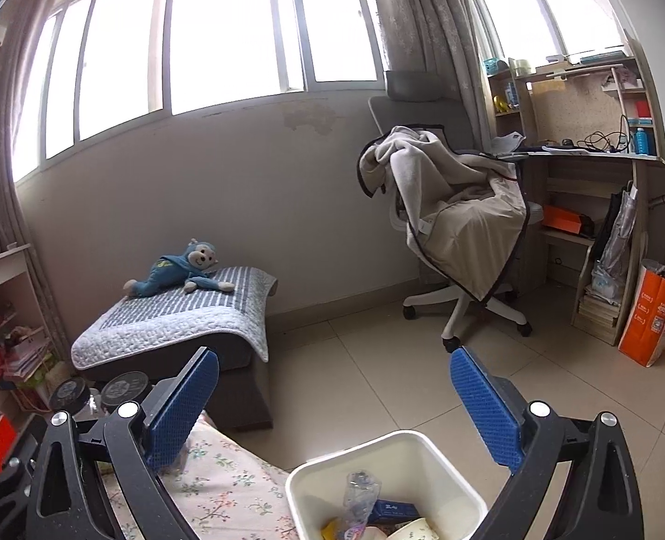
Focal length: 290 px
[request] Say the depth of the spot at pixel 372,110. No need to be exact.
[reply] approx. 1.08 meters
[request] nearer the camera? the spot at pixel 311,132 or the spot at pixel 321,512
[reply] the spot at pixel 321,512
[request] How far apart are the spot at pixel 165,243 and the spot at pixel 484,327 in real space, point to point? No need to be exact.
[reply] approx. 1.39 meters
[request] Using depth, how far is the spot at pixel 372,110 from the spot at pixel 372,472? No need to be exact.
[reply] approx. 1.23 meters
